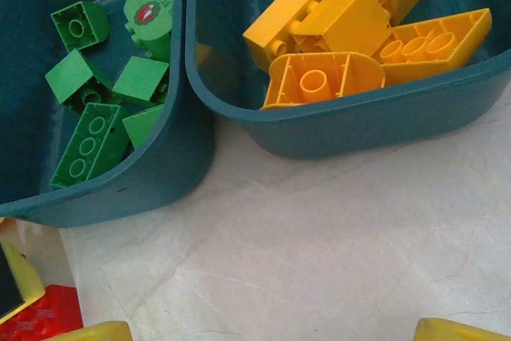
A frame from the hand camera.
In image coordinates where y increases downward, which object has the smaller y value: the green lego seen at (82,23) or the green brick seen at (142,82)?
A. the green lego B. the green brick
A.
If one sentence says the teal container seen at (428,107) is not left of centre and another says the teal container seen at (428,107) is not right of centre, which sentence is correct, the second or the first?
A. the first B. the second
A.
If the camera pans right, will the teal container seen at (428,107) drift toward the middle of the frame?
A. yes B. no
A.
